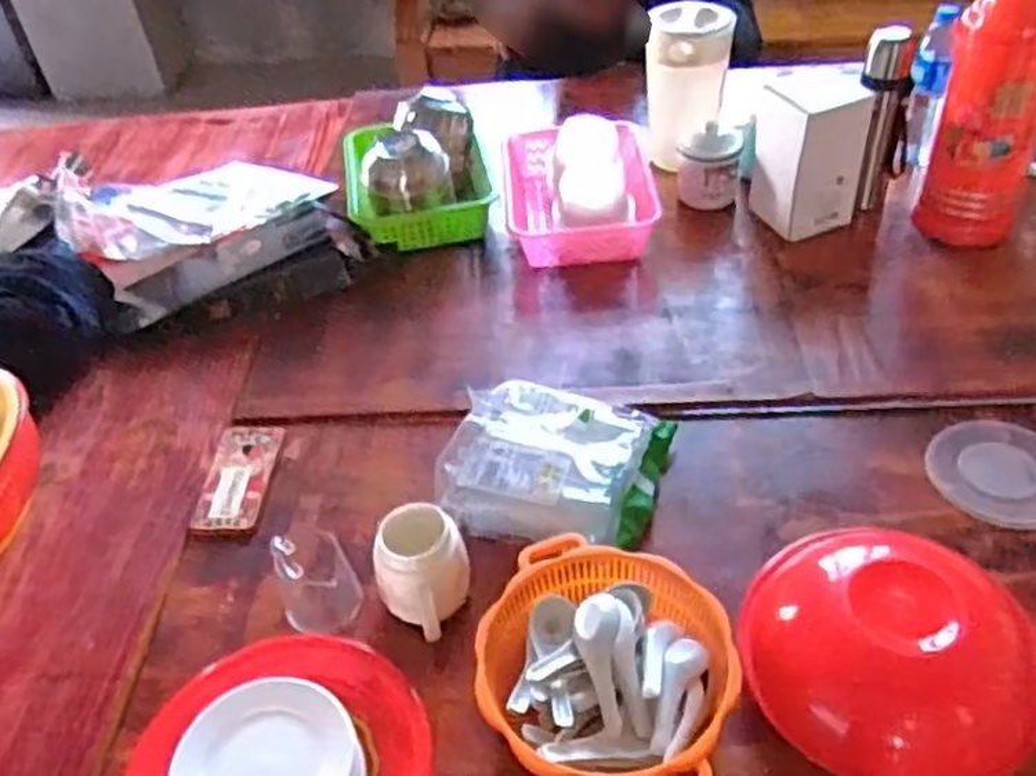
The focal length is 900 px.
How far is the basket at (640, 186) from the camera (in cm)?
133.0
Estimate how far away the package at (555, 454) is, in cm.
97.3
